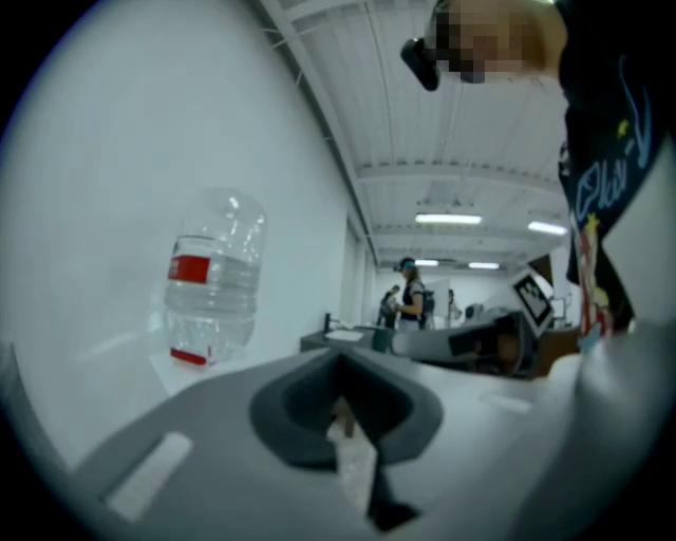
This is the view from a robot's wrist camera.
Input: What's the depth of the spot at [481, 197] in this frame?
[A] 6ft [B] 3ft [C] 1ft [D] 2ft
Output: A
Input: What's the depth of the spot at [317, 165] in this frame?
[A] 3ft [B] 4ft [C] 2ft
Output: B
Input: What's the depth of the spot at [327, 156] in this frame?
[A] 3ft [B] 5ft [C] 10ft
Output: B
